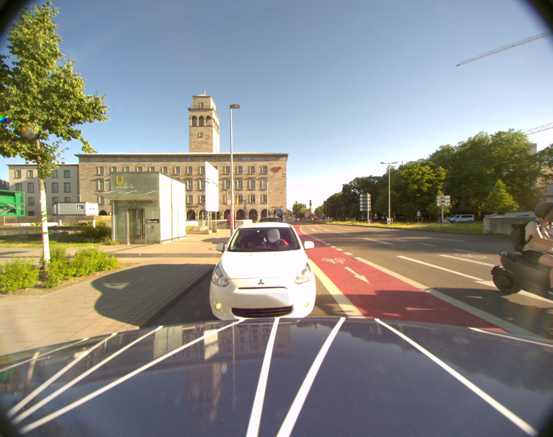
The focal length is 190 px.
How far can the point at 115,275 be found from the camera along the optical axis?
5.68 metres

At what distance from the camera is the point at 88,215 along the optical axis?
140 ft

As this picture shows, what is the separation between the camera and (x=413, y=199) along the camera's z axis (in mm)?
57659

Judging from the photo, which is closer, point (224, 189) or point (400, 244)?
point (400, 244)

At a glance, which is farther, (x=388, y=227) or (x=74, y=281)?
(x=388, y=227)

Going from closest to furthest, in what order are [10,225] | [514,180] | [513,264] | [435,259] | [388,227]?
[513,264], [435,259], [388,227], [10,225], [514,180]

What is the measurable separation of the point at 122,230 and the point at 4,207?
6408 cm

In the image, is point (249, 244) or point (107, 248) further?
point (107, 248)

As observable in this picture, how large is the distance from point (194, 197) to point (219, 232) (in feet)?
128

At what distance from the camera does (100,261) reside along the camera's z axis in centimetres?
596

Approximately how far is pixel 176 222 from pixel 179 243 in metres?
1.59

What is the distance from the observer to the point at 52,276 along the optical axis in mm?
4566

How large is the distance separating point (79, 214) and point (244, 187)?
38.3 metres

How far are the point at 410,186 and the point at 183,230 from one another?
54.5 m

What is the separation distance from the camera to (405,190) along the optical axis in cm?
5375

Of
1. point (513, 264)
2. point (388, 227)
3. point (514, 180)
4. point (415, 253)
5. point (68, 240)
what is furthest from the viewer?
point (514, 180)

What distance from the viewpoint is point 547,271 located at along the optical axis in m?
2.87

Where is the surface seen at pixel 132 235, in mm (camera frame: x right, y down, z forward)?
(-8761, 923, 11739)

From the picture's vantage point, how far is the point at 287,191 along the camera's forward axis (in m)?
56.6

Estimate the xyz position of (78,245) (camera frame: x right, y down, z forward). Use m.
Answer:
(-11.76, 1.45, 11.49)

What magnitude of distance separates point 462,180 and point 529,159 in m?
17.4

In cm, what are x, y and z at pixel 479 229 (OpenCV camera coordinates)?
(1435, 62, 1381)

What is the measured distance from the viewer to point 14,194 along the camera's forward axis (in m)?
46.9
